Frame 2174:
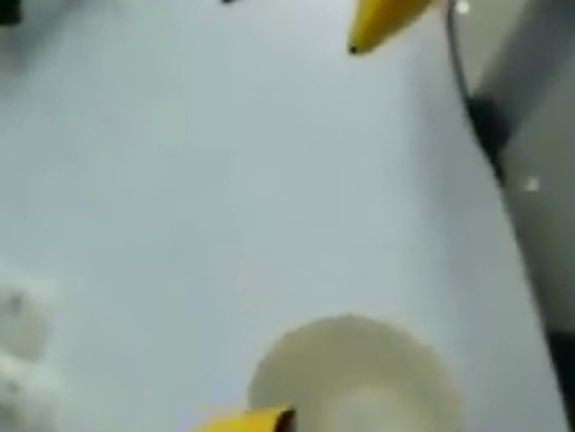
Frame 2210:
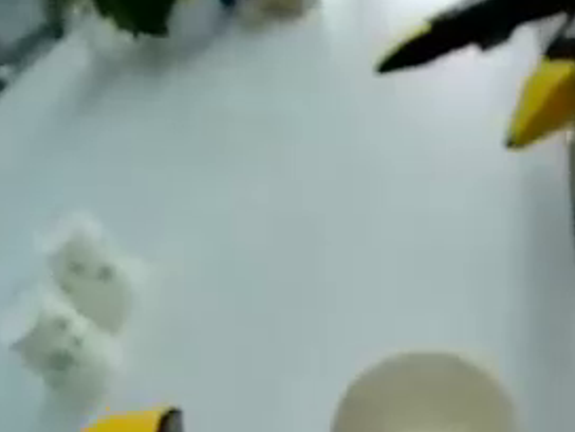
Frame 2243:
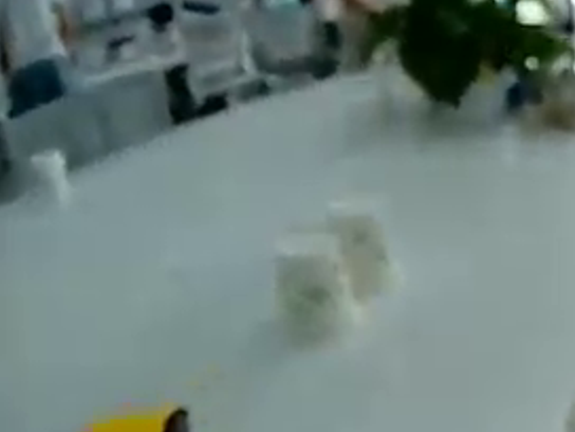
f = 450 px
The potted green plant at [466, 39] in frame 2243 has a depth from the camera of 68 centimetres.
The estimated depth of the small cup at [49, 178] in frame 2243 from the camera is 81 centimetres.
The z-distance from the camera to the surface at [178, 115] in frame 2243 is 293 centimetres.
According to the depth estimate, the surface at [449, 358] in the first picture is 23 centimetres from the camera.
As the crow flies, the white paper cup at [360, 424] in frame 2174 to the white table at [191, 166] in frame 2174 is 25 centimetres.
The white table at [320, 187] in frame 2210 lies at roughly 40 centimetres from the camera.
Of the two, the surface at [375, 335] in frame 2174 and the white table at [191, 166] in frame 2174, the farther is the white table at [191, 166] in frame 2174.
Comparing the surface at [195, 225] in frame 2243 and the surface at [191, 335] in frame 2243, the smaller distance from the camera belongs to the surface at [191, 335] in frame 2243.
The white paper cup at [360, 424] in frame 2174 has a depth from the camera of 14 centimetres.
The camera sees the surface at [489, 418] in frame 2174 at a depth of 20 centimetres.
